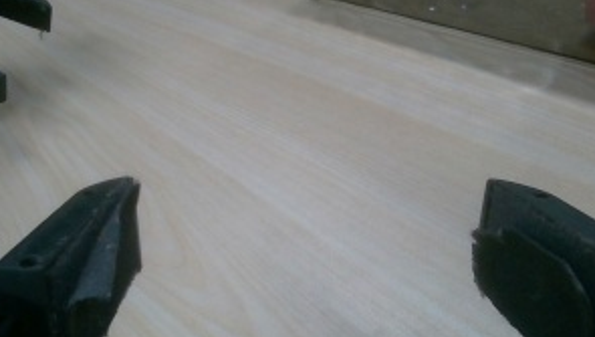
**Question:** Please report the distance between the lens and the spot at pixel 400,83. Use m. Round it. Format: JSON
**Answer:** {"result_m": 0.24}

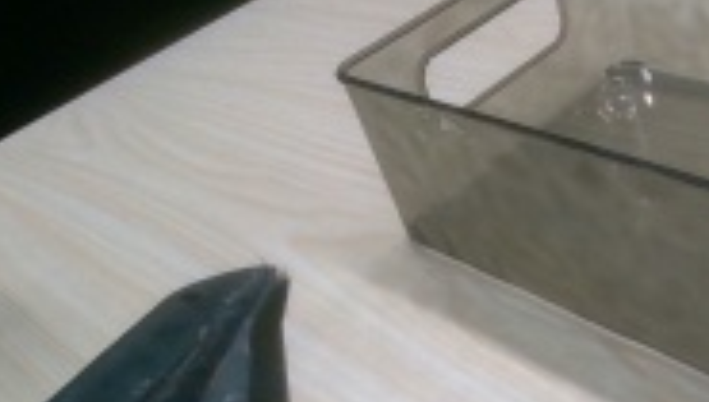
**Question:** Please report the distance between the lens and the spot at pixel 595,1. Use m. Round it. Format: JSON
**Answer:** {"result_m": 0.37}

